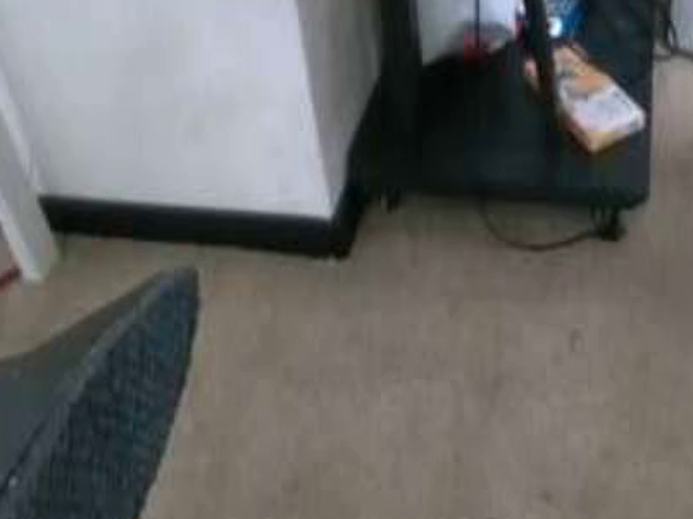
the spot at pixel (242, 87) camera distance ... 1061 mm.
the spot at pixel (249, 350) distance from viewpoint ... 1067 mm.
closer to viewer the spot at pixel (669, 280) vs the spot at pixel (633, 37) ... The spot at pixel (669, 280).
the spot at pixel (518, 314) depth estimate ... 1029 mm.
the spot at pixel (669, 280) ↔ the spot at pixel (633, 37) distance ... 347 mm.
